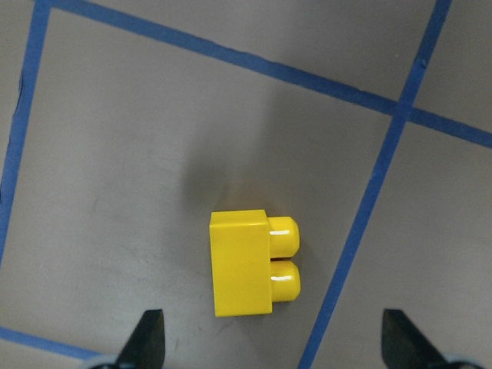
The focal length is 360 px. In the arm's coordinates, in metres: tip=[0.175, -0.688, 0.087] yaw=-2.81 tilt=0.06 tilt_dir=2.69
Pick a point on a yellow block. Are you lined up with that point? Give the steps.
Yellow block: at (247, 238)
Where the gripper would land: (264, 262)
Offset right in the image ≈ -0.011 m
Offset up in the image ≈ 0.015 m
Image right, in the arm's axes = (cos(yaw), sin(yaw)) = (cos(-2.81), sin(-2.81)) = (-0.946, -0.326)
Image up, in the arm's axes = (-sin(yaw), cos(yaw)) = (0.326, -0.946)
Move = offset right * image right + offset up * image up = -0.011 * (-0.946, -0.326) + 0.015 * (0.326, -0.946) = (0.015, -0.011) m
New position = tip + move = (0.175, -0.688) + (0.015, -0.011) = (0.190, -0.699) m
Distance to move = sqrt(0.015^2 + (-0.011)^2) = 0.019 m
Lined up (within 0.02 m)? 0.019 < 0.02, so yes
